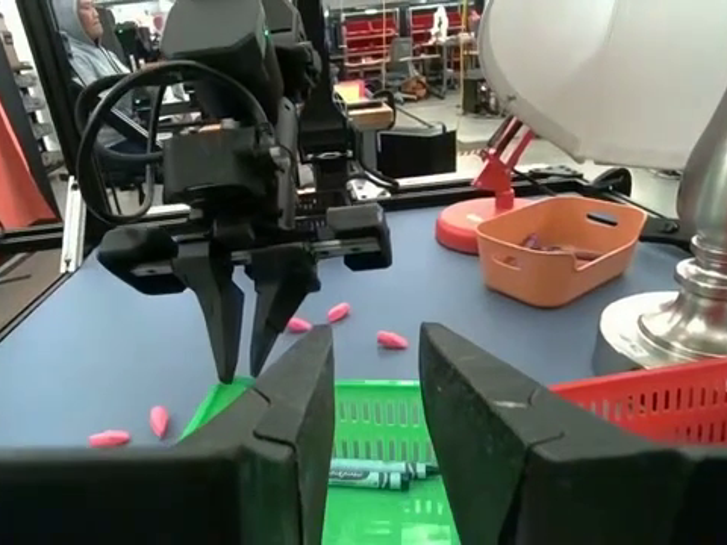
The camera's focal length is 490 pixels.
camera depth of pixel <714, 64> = 343 millimetres
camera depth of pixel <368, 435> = 282 millimetres
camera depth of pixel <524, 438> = 62 millimetres
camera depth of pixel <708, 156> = 293 millimetres
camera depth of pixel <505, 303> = 470 millimetres
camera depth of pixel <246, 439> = 59 millimetres
